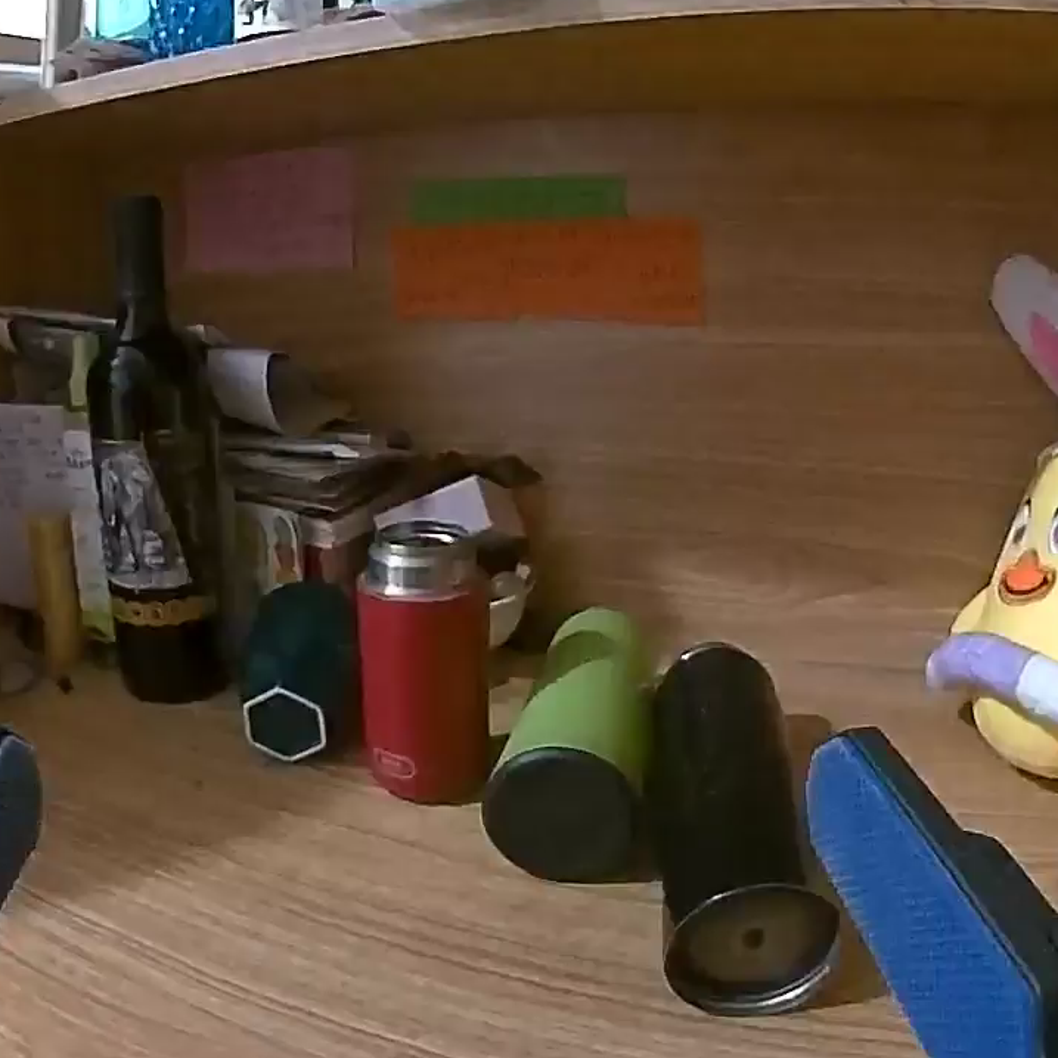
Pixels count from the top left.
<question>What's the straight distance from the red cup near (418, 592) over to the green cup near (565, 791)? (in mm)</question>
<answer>110 mm.</answer>
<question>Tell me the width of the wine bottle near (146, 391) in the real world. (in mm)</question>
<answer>70 mm.</answer>
